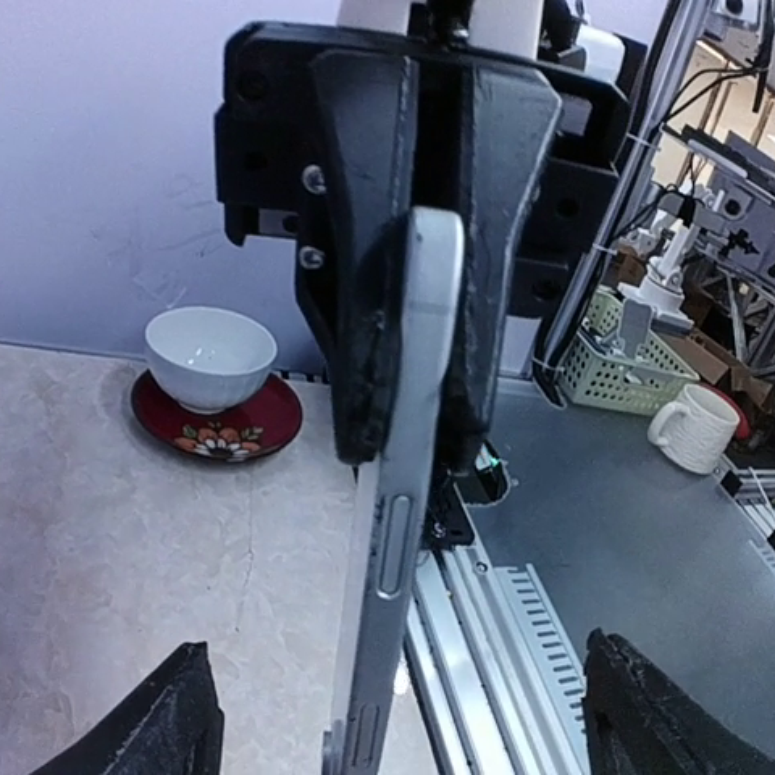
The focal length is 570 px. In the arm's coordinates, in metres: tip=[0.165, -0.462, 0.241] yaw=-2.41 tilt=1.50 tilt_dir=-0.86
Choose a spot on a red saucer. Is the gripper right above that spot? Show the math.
Red saucer: at (254, 428)
Going straight down, the gripper lands at: (400, 670)
Offset right in the image ~ -0.071 m
Offset up in the image ~ 0.364 m
Image right, in the arm's axes = (cos(yaw), sin(yaw)) = (cos(-2.41), sin(-2.41)) = (-0.744, -0.668)
Image up, in the arm's axes = (-sin(yaw), cos(yaw)) = (0.668, -0.744)
Move = offset right * image right + offset up * image up = -0.071 * (-0.744, -0.668) + 0.364 * (0.668, -0.744) = (0.296, -0.223) m
New position = tip + move = (0.165, -0.462) + (0.296, -0.223) = (0.461, -0.685) m
Length of the move = sqrt(0.296**2 + (-0.223)**2) = 0.371 m
Lined up (within 0.02 m)? 0.371 >= 0.02, so no
